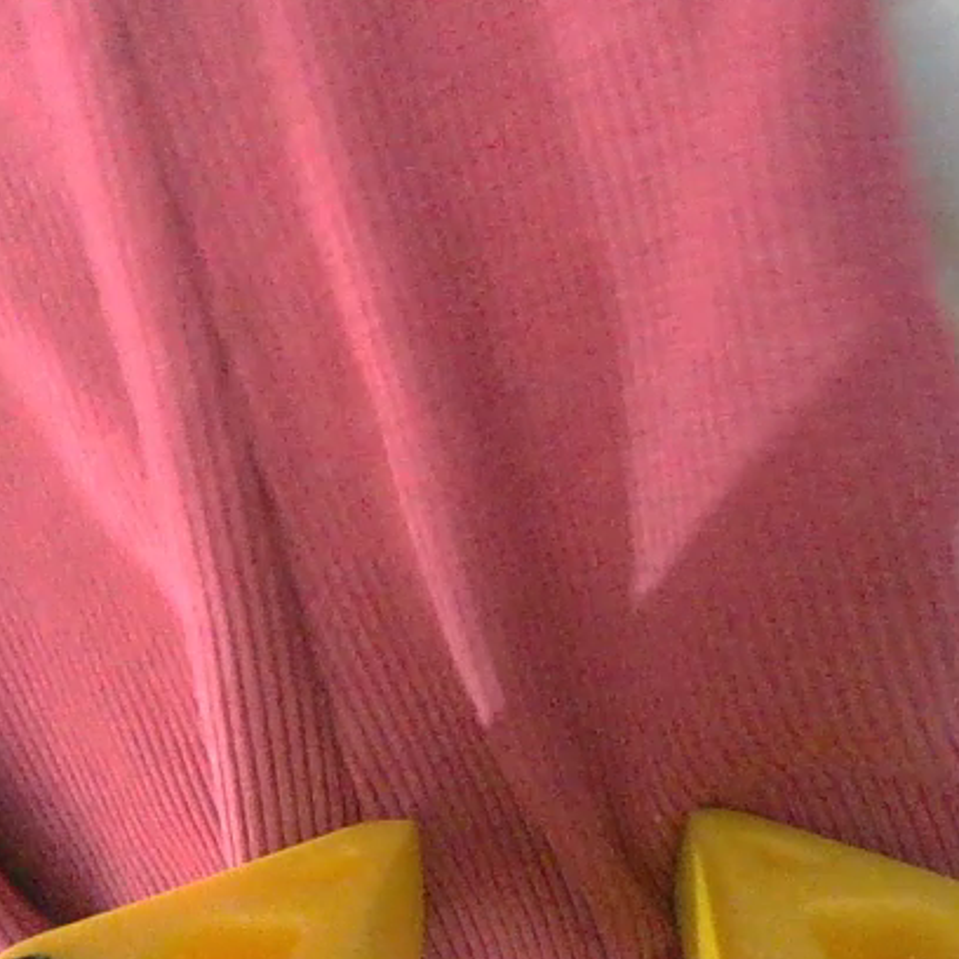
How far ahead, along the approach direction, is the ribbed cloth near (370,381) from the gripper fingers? I'd say 1.5 cm.
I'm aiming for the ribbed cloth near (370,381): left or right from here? The answer is left.
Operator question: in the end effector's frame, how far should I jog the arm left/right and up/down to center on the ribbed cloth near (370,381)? Go 1.7 cm left and 4.6 cm up.
